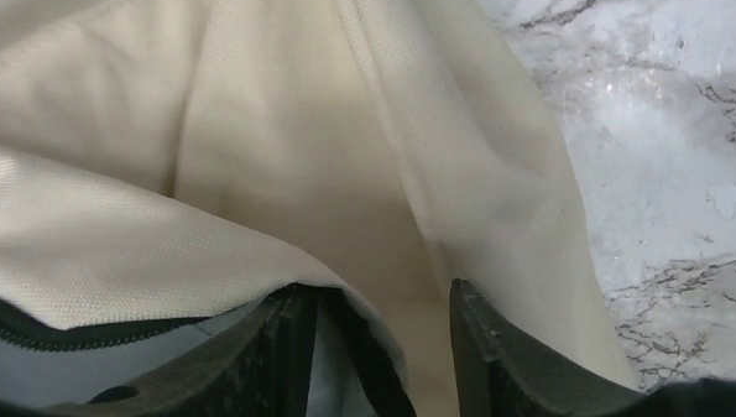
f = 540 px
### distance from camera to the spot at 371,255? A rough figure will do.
0.20 m

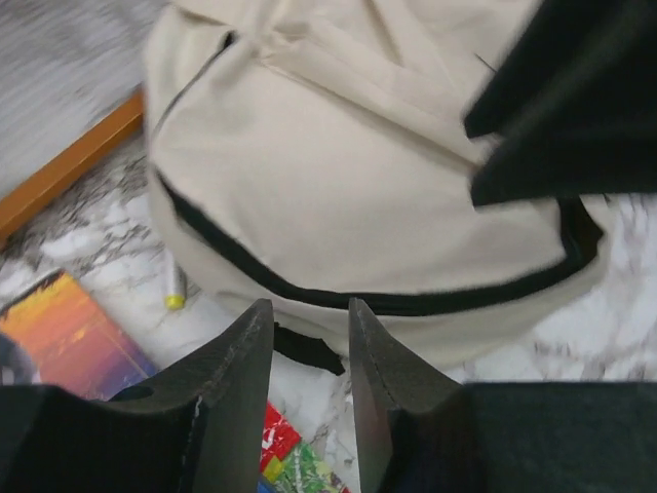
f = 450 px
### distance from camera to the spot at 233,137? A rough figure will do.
0.30 m

